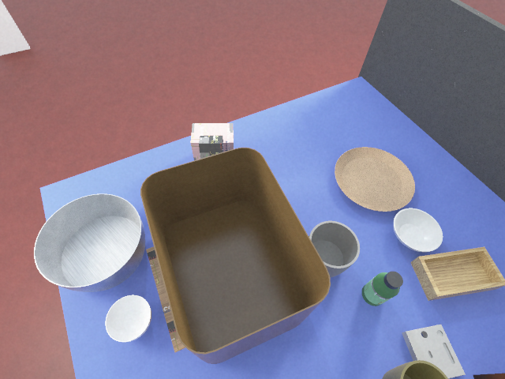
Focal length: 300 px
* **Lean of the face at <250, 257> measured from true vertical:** 90 deg
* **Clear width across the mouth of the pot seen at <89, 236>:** 20 centimeters
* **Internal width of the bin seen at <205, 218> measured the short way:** 23 centimeters
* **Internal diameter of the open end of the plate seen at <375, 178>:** 21 centimeters
